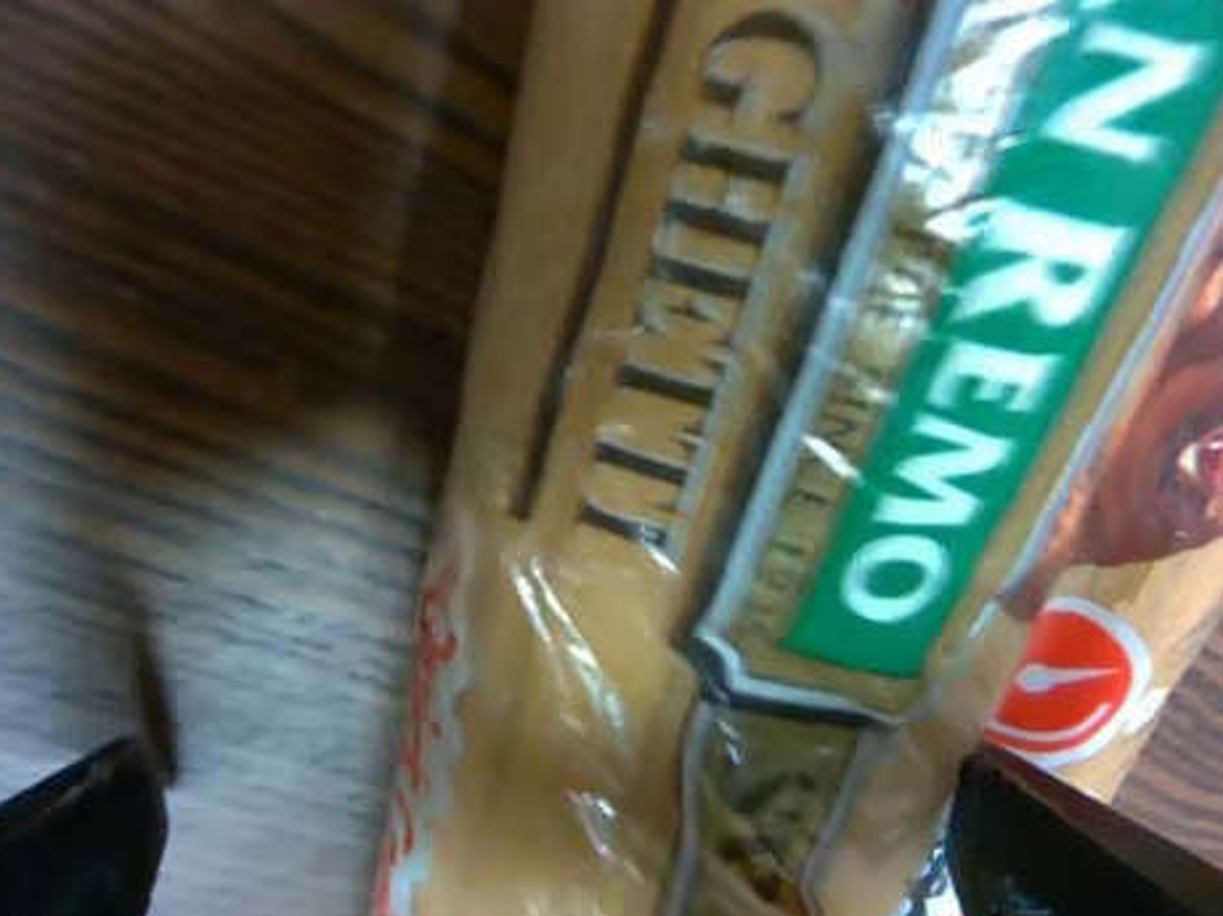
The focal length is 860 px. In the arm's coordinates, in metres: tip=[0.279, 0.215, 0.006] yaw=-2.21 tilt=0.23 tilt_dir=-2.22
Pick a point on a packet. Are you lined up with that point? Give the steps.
Packet: at (775, 479)
Where the gripper would land: (550, 790)
Gap right in the picture ≈ 0.015 m
Gap up in the picture ≈ 0.042 m
Picture right, in the arm's axes = (cos(yaw), sin(yaw)) = (cos(-2.21), sin(-2.21)) = (-0.597, -0.803)
Picture up, in the arm's axes = (-sin(yaw), cos(yaw)) = (0.803, -0.597)
Move = gap right × picture right + gap up × picture up = 0.015 × (-0.597, -0.803) + 0.042 × (0.803, -0.597) = (0.025, -0.037) m
New position = tip + move = (0.279, 0.215) + (0.025, -0.037) = (0.304, 0.178) m
Length of the move = √(0.025² + (-0.037)²) = 0.045 m
Lined up (within 0.02 m)? 0.045 ≥ 0.02, so no
